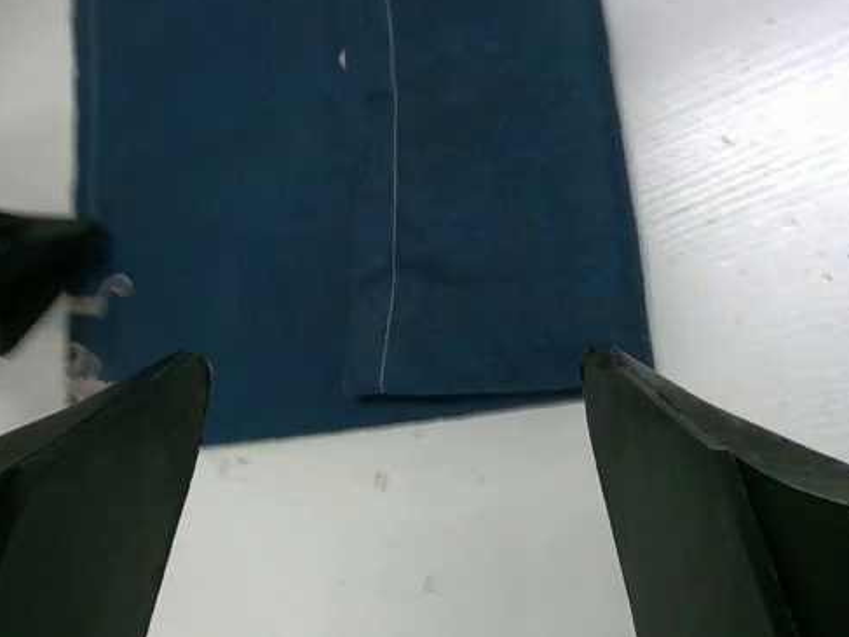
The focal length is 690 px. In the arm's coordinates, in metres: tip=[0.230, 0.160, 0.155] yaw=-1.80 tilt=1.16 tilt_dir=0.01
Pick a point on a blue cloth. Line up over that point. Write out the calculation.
Blue cloth: pixel (354, 180)
Where the gripper would land: (568, 391)
Offset right in the image ≈ -0.093 m
Offset up in the image ≈ 0.099 m
Image right, in the arm's axes = (cos(yaw), sin(yaw)) = (cos(-1.80), sin(-1.80)) = (-0.227, -0.974)
Image up, in the arm's axes = (-sin(yaw), cos(yaw)) = (0.974, -0.227)
Move = offset right × image right + offset up × image up = -0.093 × (-0.227, -0.974) + 0.099 × (0.974, -0.227) = (0.118, 0.068) m
Target = tip + move = (0.230, 0.160) + (0.118, 0.068) = (0.348, 0.228) m
Length of the move = √(0.118² + 0.068²) = 0.136 m
Lined up already (within 0.02 m)? 0.136 ≥ 0.02, so no
